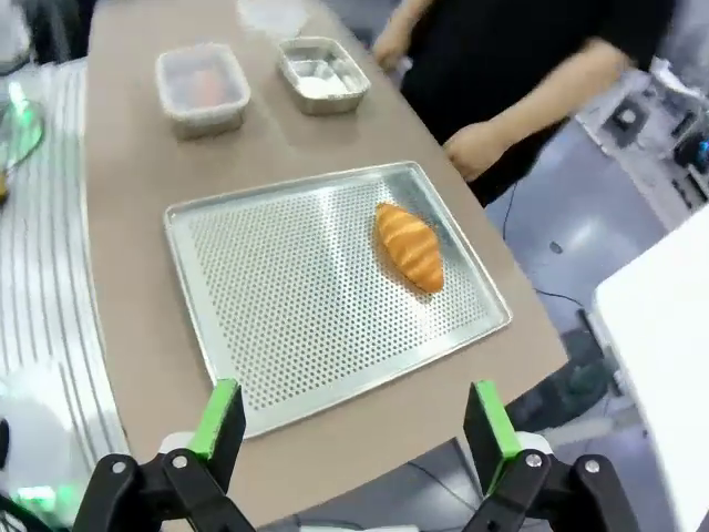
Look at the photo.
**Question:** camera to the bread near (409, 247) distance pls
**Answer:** 0.516 meters

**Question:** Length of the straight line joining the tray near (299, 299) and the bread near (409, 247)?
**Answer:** 0.156 meters

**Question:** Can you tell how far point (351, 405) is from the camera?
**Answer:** 0.442 meters

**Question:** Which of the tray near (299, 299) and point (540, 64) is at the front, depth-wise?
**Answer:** the tray near (299, 299)

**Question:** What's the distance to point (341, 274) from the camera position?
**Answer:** 0.517 meters

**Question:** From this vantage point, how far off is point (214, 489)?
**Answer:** 0.079 meters

